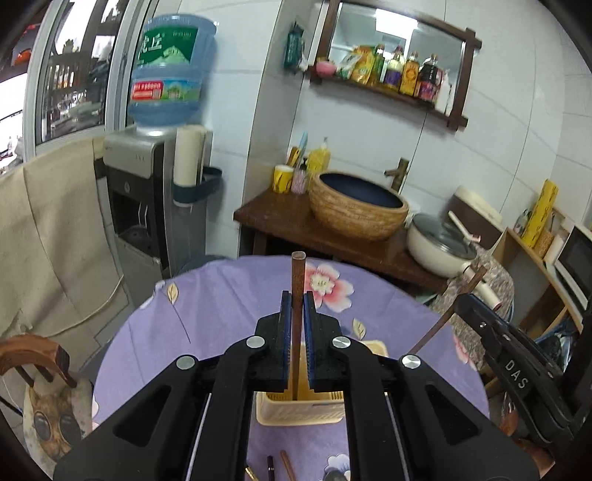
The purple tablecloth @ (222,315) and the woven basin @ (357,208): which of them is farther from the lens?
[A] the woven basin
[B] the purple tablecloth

[A]

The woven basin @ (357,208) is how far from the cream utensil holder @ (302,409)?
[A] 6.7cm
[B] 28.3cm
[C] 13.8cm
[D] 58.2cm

[D]

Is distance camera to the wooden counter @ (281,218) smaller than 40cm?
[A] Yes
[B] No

[B]

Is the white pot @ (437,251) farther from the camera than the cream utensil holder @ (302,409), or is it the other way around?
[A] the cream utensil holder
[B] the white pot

[B]

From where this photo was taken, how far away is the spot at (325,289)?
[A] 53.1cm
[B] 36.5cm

[A]

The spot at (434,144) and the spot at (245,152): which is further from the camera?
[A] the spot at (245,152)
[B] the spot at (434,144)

[B]

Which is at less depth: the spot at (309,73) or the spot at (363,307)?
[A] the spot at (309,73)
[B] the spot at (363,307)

[B]

